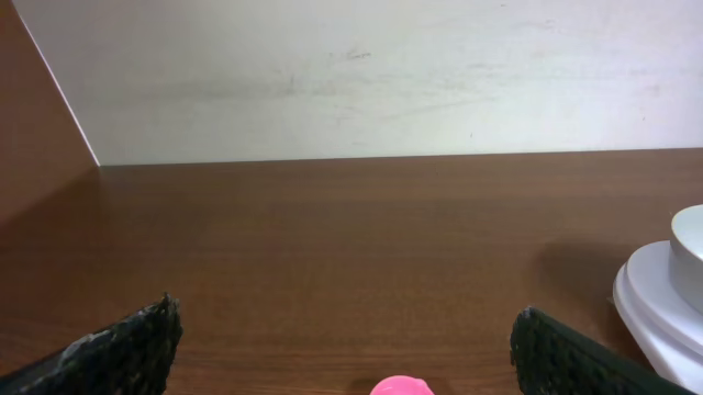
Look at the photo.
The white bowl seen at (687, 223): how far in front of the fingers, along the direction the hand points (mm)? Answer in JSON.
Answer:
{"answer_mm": 162}
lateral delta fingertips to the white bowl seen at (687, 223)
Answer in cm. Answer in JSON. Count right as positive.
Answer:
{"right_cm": 25.5}
